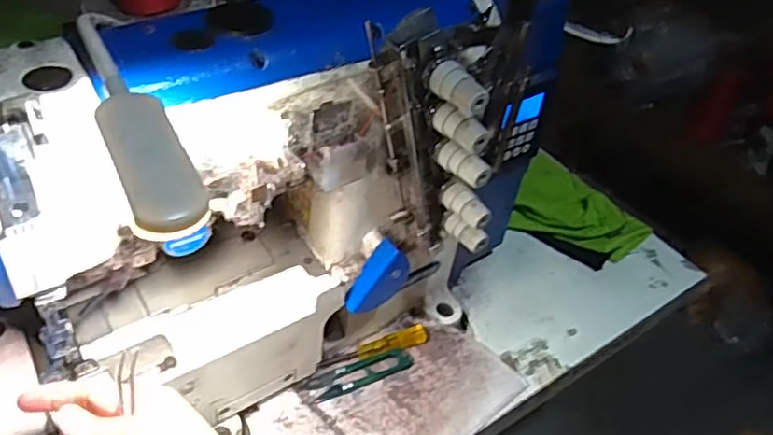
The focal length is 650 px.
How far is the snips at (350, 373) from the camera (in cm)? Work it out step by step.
Endpoints: (309, 394), (410, 354)
Actual span ~ 9.6 cm
Span in pixels = sqrt((410 - 309)**2 + (394 - 354)**2) = 109 px
Depth = focal length * actual span / span in pixels = 650 * 9.6 / 109 = 57.2 cm
